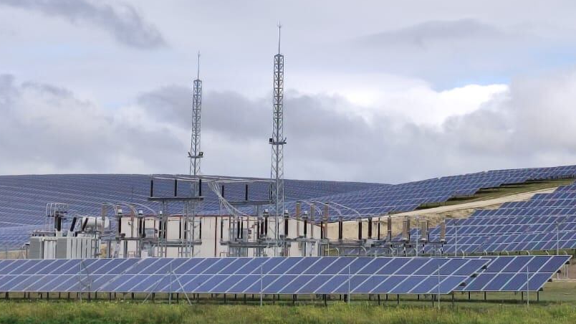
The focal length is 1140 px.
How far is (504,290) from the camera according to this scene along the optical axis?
47618 millimetres

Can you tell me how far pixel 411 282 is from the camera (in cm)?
4844

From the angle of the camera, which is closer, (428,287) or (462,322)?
(462,322)

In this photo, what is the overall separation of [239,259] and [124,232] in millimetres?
21888

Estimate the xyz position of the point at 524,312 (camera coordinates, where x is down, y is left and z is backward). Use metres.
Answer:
(5.49, -8.67, -41.88)

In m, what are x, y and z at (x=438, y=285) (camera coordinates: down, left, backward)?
(5.12, -6.23, -47.53)

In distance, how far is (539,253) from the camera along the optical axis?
70.3 m

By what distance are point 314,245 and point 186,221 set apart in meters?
7.50

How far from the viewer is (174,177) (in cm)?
6553

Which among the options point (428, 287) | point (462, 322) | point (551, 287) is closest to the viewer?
point (462, 322)

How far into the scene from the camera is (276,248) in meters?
64.3

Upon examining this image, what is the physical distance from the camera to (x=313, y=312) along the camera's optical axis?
4234 centimetres

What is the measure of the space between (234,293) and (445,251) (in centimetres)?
2826

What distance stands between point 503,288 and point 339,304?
690cm

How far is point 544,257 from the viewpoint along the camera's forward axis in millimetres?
49205

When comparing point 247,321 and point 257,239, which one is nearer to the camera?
point 247,321

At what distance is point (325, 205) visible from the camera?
67516 mm

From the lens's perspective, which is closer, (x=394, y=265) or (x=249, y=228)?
(x=394, y=265)

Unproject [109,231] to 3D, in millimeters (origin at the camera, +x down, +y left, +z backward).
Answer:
(4419, 11327, -73455)

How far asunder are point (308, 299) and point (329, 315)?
1213 centimetres

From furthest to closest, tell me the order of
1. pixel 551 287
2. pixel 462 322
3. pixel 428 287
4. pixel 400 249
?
pixel 400 249 → pixel 551 287 → pixel 428 287 → pixel 462 322

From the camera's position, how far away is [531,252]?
70087 millimetres

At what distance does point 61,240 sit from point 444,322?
36.3 m
